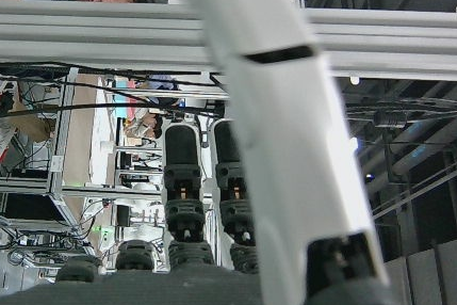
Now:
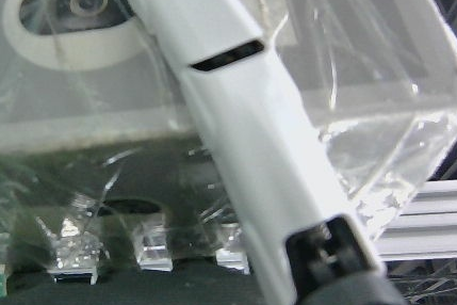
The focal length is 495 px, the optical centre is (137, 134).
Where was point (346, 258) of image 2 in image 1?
on the gripper
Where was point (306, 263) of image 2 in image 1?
on the gripper
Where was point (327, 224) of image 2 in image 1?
on the gripper
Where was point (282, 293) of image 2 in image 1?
on the gripper
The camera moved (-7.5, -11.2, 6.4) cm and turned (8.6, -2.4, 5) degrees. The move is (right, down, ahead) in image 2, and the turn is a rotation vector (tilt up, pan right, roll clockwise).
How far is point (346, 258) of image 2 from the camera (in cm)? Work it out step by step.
Same point in image 1: it moves with the camera, so can't triangulate
Depth by eye ≈ 9.9 cm
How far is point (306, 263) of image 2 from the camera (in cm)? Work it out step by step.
Same point in image 1: it moves with the camera, so can't triangulate
Depth by eye ≈ 10.3 cm
